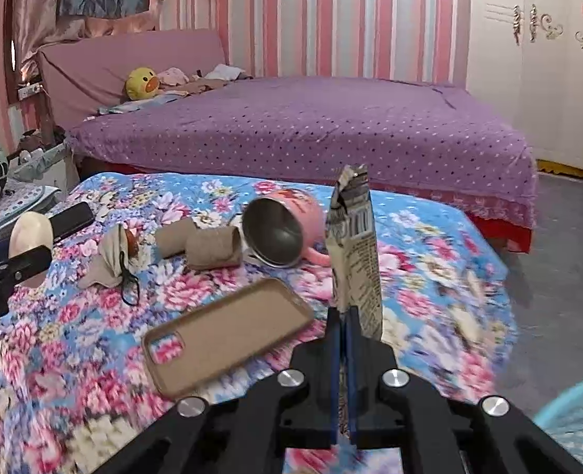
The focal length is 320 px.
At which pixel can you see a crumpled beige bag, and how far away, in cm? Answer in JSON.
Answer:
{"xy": [115, 262], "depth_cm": 33.4}

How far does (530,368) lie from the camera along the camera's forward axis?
655 mm

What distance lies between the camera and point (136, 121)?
4.271 ft

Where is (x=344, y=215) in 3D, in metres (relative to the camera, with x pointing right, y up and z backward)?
(0.018, 0.008, -0.111)

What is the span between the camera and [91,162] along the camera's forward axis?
1.370m

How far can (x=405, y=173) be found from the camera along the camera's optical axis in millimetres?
931

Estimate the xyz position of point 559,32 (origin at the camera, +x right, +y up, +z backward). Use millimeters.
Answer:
(1799, 1462, -1305)

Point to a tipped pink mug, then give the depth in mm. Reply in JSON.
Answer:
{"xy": [282, 233], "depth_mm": 339}

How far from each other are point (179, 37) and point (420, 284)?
110.01 inches

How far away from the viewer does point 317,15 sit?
2.386 meters

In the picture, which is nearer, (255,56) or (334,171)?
(334,171)

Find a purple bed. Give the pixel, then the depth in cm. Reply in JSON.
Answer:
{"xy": [313, 128], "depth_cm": 98.7}

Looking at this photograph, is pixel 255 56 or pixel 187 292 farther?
pixel 255 56

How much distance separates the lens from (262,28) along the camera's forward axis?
2592mm

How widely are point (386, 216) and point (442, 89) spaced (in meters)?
1.943

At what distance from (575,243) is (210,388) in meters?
1.659

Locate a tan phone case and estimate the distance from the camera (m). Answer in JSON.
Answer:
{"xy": [230, 335], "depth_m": 0.266}

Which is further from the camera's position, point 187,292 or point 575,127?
point 575,127

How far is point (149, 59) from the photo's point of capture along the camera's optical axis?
1.940m

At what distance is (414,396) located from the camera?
0.067m

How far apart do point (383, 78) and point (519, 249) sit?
85.78 inches

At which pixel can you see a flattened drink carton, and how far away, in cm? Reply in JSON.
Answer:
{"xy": [354, 249], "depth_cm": 11.3}
